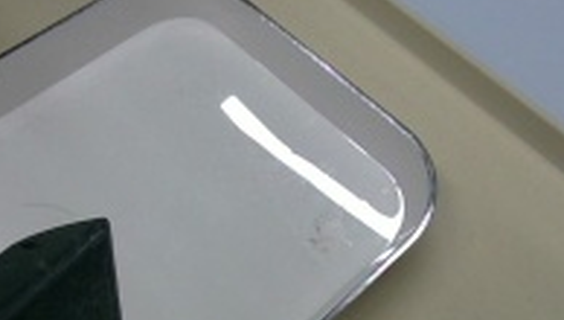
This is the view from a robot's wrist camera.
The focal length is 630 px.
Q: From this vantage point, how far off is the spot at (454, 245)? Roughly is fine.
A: 207 millimetres.
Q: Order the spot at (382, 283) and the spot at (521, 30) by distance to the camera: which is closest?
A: The spot at (382, 283).
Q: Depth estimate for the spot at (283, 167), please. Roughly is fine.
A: 228 millimetres.
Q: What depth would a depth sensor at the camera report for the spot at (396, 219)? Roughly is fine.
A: 214 millimetres.
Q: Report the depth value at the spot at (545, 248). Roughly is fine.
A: 204 millimetres.
